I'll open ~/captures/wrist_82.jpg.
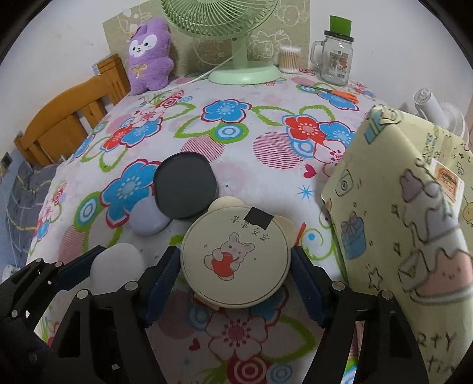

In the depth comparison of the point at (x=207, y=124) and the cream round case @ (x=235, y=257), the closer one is the cream round case @ (x=235, y=257).
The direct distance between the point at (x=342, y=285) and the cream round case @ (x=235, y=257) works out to 0.067 m.
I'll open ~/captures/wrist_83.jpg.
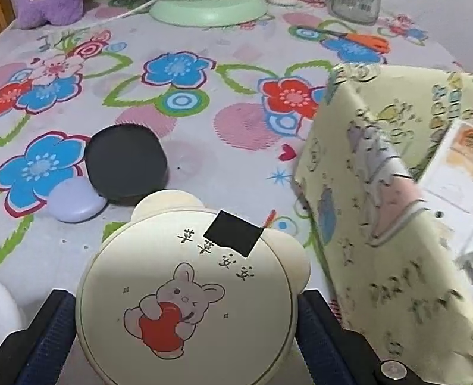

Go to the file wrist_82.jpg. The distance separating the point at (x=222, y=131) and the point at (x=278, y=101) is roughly 0.122 m.
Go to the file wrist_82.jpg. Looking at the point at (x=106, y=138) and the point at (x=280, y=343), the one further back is the point at (x=106, y=138).
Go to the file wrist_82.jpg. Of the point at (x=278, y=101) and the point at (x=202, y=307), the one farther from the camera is the point at (x=278, y=101).
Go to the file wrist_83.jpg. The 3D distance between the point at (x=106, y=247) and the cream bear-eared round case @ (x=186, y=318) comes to 0.038 m.
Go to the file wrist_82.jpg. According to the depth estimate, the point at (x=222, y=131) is 0.220 m from the camera.
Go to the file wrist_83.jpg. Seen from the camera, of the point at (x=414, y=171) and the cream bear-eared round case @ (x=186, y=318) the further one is the point at (x=414, y=171).
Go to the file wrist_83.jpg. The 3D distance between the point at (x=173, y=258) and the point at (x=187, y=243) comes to 0.007 m.
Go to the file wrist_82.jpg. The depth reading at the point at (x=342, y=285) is 0.069 m.
